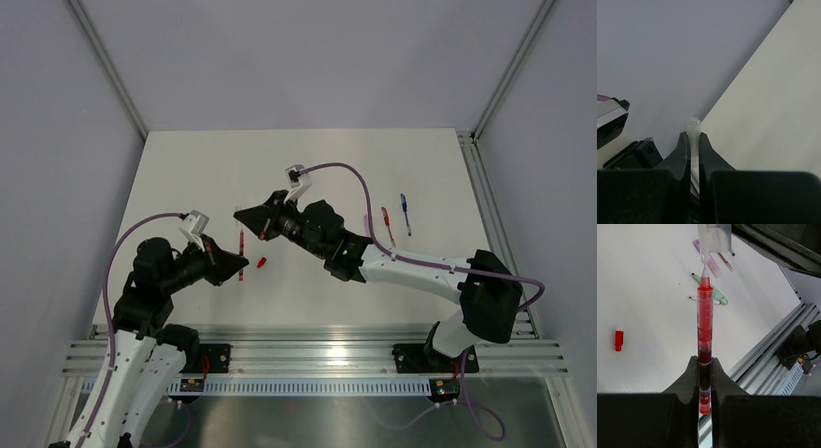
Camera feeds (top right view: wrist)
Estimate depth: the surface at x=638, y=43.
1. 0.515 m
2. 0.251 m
1
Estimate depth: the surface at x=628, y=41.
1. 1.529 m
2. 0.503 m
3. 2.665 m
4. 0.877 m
2
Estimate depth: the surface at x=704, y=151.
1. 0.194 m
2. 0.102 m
2
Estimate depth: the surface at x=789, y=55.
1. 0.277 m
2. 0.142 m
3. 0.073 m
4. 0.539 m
4
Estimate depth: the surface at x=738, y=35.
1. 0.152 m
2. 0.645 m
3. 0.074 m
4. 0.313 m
2
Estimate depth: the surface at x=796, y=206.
0.030 m.
